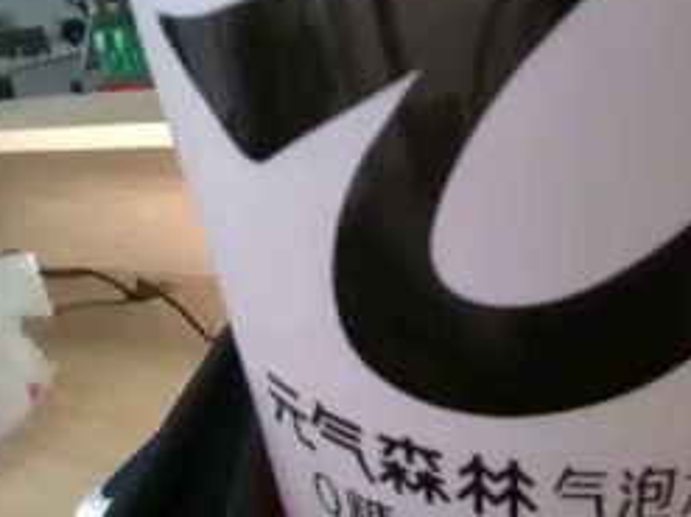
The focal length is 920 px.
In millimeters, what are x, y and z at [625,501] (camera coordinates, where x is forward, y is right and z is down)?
(66, 21, 19)

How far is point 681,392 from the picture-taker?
0.061 meters

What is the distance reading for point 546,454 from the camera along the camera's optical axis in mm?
65

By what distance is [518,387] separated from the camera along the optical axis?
62 millimetres

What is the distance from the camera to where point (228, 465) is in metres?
0.093

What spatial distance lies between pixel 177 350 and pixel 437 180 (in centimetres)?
70.4

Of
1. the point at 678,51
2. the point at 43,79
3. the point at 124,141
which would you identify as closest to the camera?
the point at 678,51

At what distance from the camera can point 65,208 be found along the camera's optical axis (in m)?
0.989

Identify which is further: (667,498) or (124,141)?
(124,141)

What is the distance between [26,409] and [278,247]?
0.639 meters

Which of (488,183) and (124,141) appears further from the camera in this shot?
(124,141)

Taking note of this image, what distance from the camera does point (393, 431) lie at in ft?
0.224

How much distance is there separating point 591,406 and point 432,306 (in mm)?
13

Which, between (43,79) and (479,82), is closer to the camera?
(479,82)

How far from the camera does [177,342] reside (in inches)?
29.97

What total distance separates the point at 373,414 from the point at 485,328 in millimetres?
13

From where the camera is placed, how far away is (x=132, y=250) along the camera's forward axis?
95.5cm

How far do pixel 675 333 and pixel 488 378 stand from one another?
0.013m

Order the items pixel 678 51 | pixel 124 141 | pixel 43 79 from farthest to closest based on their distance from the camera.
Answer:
pixel 43 79, pixel 124 141, pixel 678 51

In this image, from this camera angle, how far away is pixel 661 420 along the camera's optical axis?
0.204 feet

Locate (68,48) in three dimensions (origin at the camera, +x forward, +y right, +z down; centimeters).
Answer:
(472.1, -130.4, -99.7)

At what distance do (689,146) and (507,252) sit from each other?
13mm

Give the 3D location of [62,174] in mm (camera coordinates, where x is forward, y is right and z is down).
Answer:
(960, -273, -80)
